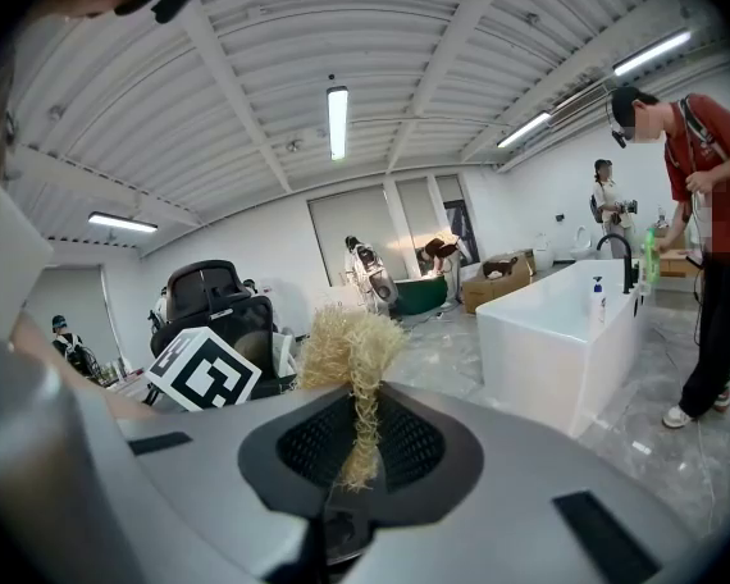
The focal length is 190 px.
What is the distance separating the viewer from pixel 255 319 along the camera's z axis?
2.606 feet

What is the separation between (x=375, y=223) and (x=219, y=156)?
280.8cm

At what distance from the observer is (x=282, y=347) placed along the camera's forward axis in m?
1.12

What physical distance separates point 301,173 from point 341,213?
1031 millimetres

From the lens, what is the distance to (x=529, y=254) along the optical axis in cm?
307.7

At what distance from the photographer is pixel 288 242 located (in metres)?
3.39

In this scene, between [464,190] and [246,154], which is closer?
[246,154]

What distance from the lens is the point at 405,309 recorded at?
10.336 ft

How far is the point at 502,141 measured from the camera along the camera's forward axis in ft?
7.87

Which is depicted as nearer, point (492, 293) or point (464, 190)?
point (492, 293)

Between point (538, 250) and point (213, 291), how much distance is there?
502.5 cm

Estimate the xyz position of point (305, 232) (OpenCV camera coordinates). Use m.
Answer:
(-1.110, -1.103, 3.428)

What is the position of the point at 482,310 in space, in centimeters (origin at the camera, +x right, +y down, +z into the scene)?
(71.0, 11.6, 106.2)

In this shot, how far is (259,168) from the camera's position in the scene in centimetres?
242.6

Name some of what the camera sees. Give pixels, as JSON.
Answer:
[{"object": "straw-coloured scrub brush", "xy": [348, 348]}]

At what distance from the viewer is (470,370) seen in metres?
1.37

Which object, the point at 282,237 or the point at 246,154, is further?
the point at 282,237

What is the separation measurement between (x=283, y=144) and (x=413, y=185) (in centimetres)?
266.5
